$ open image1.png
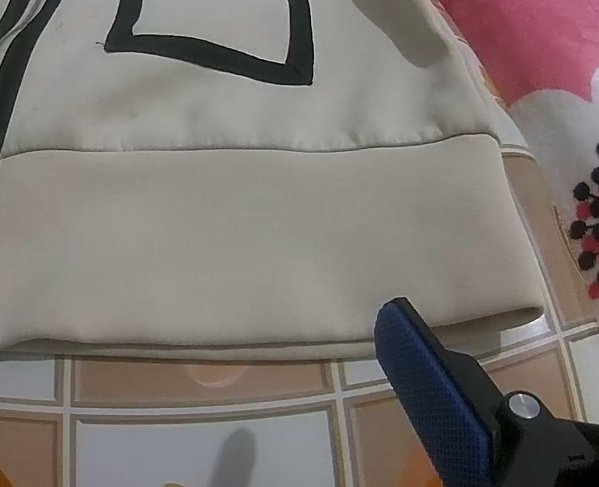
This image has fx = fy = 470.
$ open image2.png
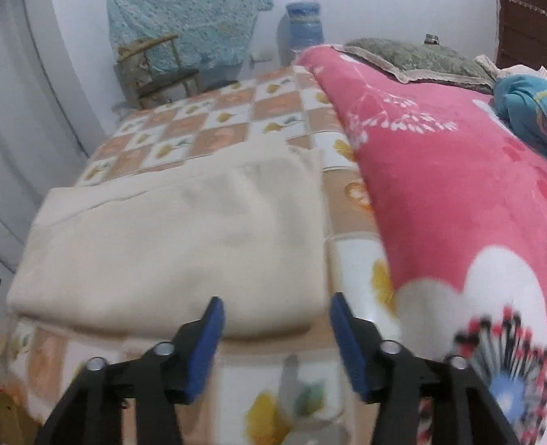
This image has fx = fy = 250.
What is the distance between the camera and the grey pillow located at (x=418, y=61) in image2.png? roughly 42.7 cm
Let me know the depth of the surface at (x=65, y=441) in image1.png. roughly 14.2 cm
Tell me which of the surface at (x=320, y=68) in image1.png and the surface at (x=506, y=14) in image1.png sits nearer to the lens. the surface at (x=320, y=68) in image1.png
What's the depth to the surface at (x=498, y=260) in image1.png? roughly 17.7 cm
